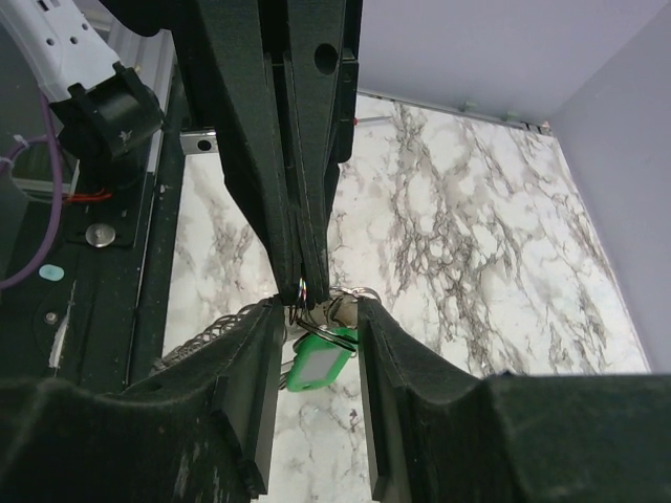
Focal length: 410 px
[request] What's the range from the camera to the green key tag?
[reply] Roughly 16.0 cm
